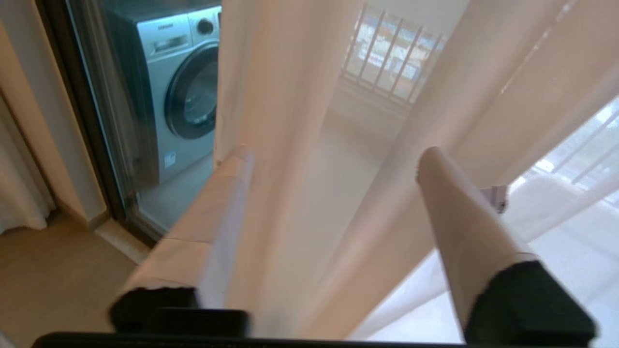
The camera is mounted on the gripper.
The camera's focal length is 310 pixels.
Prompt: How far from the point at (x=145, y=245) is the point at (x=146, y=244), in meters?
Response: About 0.006 meters

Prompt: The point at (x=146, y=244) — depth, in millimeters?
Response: About 1292 millimeters

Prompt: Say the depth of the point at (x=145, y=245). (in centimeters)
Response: About 129.1 centimeters

